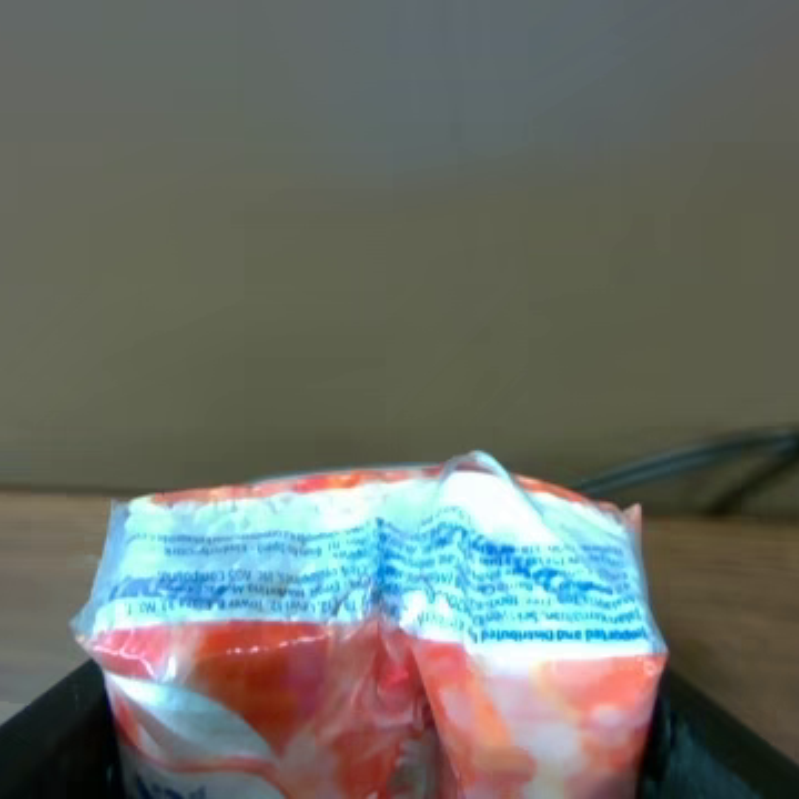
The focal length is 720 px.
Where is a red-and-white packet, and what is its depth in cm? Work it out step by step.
Pixel: (376, 633)
Edges: (74, 625), (658, 625)
Size in the image = 658 - 74 = 584 px
Physical size ≈ 5.6 cm
Depth = focal length · physical size / size in the image = 720 · 5.6 / 584 = 6.9 cm
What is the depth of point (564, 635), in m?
0.07
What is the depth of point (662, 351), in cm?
23.6
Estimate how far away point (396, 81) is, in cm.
19.2
